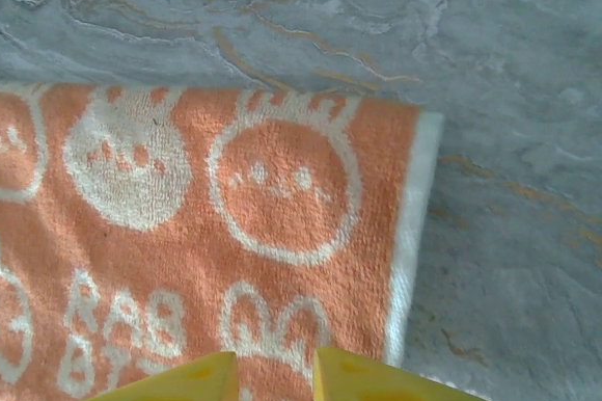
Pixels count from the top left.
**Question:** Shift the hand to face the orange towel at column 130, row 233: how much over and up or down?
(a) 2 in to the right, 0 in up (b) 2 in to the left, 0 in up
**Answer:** (b)

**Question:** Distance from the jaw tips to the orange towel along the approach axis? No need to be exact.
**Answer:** 2 in

